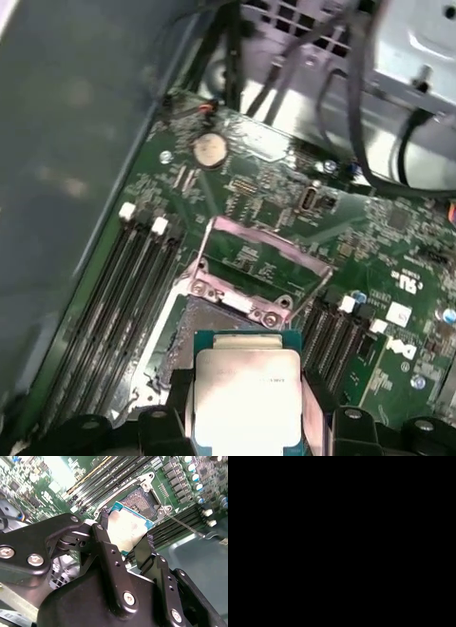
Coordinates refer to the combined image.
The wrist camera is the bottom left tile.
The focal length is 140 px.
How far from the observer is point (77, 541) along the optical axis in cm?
10.6

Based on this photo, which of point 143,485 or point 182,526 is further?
point 182,526

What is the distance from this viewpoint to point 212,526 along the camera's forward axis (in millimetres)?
219

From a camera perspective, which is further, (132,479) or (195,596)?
(132,479)

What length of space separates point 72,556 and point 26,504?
4.51 inches

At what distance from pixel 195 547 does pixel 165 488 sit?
10.1 centimetres

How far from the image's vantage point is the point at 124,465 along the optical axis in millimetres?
179

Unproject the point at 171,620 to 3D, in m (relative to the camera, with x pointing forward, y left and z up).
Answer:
(0.063, -0.026, -0.036)

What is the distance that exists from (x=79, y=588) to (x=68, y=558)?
242 mm

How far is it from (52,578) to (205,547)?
0.914ft

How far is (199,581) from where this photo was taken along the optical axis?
0.17m

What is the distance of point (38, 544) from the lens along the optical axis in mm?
69

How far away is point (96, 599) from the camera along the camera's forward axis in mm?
62

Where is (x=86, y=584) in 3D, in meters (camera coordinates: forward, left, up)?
(0.066, 0.012, -0.020)

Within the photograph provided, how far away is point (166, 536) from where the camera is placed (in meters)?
0.23

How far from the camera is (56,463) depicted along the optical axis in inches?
7.13

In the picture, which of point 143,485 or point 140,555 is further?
point 143,485
